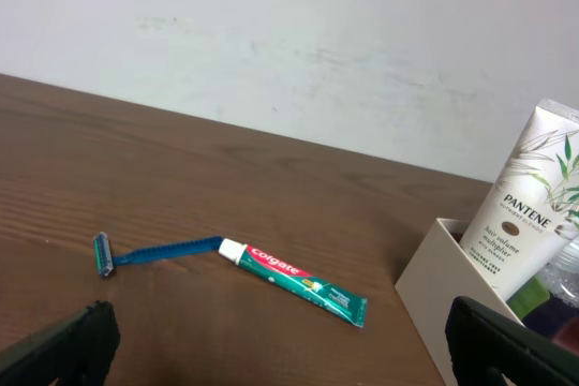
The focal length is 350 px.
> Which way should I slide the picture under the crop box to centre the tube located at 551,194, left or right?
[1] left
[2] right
1
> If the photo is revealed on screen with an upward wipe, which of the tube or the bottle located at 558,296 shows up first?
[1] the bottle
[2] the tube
1
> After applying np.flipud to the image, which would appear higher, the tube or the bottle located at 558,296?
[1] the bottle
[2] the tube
1
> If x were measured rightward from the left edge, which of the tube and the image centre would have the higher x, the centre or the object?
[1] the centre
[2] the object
2
